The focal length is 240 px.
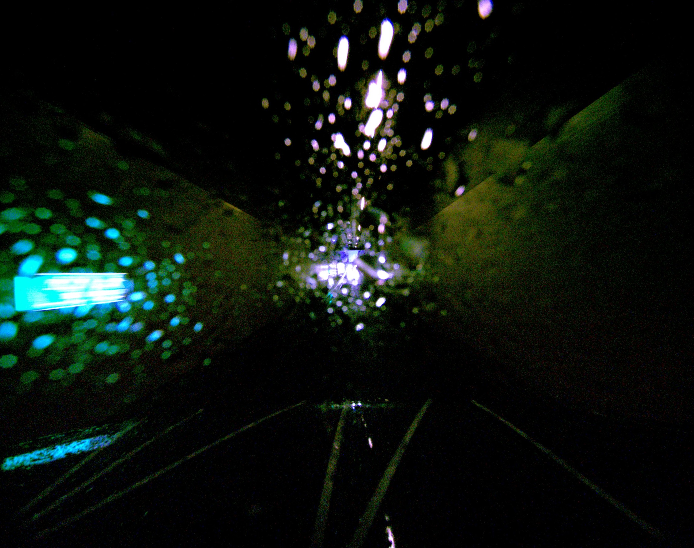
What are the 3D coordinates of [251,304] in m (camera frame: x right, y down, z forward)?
(-2.49, 0.71, 6.27)

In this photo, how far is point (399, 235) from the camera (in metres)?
11.8

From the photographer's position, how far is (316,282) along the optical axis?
17.0 m

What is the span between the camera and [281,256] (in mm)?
8772

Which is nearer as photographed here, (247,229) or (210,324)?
(210,324)

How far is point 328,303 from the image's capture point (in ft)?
41.5

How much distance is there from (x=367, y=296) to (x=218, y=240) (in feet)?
37.8

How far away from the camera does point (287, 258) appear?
31.9ft

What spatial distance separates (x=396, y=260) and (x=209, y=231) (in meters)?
9.70

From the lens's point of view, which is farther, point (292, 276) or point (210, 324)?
point (292, 276)

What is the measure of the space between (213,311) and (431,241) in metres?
5.65

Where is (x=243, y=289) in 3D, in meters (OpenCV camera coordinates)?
(-2.50, 0.29, 5.81)

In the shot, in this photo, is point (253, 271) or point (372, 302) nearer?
point (253, 271)

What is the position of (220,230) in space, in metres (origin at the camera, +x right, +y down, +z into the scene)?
(-2.53, -0.91, 4.81)

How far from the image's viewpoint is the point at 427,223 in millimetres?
7253

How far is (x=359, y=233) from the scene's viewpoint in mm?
22816

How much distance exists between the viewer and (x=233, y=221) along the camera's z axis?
5382mm

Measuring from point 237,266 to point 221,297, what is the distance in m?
0.88

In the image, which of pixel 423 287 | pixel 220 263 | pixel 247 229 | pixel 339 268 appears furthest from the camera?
pixel 339 268

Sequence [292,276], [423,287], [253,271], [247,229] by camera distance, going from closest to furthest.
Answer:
[247,229], [253,271], [423,287], [292,276]

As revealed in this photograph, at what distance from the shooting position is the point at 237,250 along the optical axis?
5.51m

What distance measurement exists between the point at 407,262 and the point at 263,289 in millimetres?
5860

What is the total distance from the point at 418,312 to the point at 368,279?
2392cm
